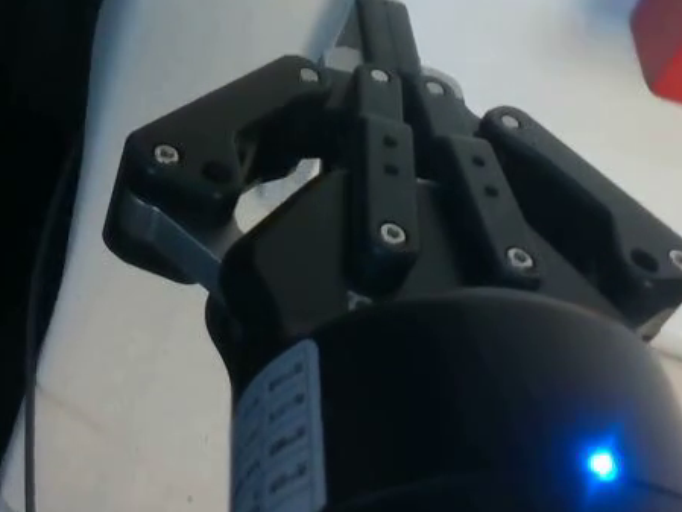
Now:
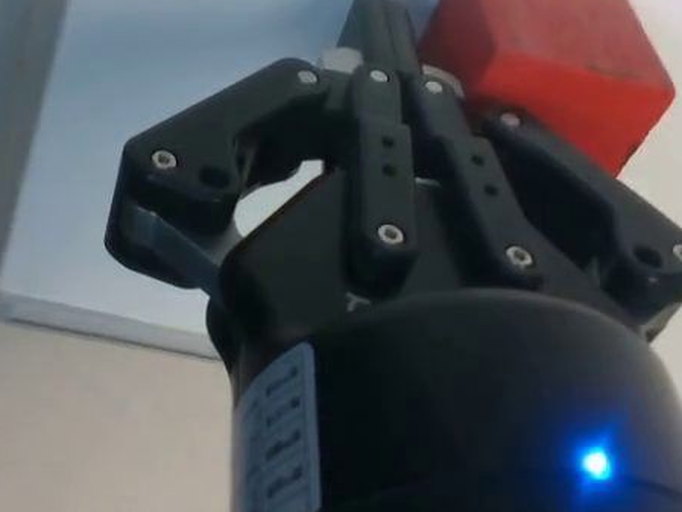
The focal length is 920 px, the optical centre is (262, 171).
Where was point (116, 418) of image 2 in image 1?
hidden
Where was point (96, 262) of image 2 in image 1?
hidden
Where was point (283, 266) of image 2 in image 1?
moved
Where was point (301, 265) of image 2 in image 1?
moved
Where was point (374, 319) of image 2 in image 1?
on the gripper
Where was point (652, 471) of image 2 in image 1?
on the gripper
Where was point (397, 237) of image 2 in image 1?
moved
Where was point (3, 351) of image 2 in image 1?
hidden
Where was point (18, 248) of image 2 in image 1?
hidden
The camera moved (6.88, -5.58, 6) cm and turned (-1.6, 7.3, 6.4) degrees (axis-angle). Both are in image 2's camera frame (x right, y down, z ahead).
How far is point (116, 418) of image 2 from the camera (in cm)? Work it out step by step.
In image 1: hidden, so can't triangulate
Depth by eye ≈ 43.9 cm
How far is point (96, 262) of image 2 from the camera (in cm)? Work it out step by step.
In image 1: hidden, so can't triangulate
Depth by eye ≈ 36.4 cm
